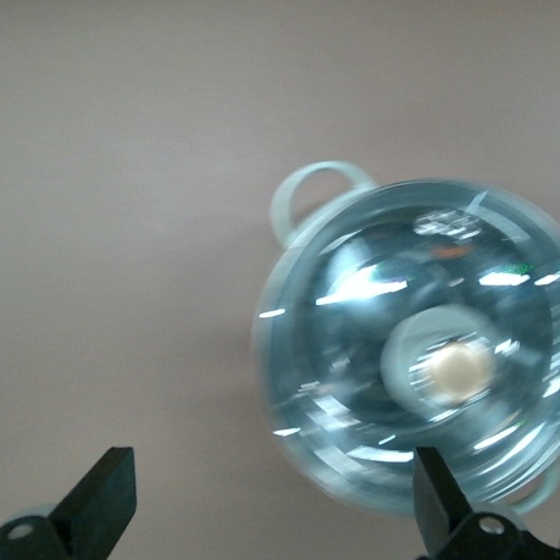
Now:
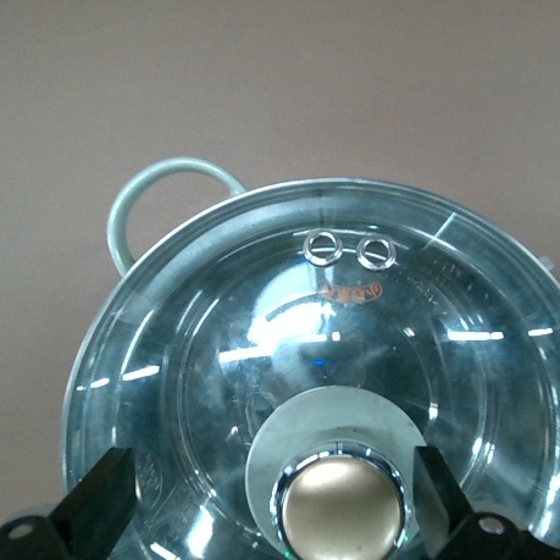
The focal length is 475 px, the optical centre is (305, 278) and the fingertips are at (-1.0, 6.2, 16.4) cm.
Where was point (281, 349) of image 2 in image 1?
[406, 285]
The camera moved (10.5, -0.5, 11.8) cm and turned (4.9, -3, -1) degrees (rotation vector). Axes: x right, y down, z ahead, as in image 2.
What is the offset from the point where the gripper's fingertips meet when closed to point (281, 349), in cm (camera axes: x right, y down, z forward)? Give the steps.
In image 1: (406, 285)
Lens distortion: small
Corrected for the turn = (406, 285) rotated by (-4.9, 3, 1) degrees = (432, 328)
Parallax in x = 432 - 281 = 151 px
Pixels from centre = 432 - 305 = 127 px
Depth = (focal length * move right - pixels from centre * move ahead) / parallax = (475 * 10.5 - 127 * 11.8) / 151 = (4987.5 - 1498.6) / 151 = 3488.9 / 151 = 23.1 cm
Right of the camera = (x - centre x) * depth / focal length = (281 - 305) * 23.1 / 475 = -1.2 cm
Down from the camera = (y - centre y) * depth / focal length = (349 - 278) * 23.1 / 475 = 3.5 cm
From the fingertips = (right, down, depth) - fingertips = (-1.2, 3.5, 23.1) - (-1.0, 6.2, 16.4) = (-0.2, -2.7, 6.7) cm
Between the fingers? no
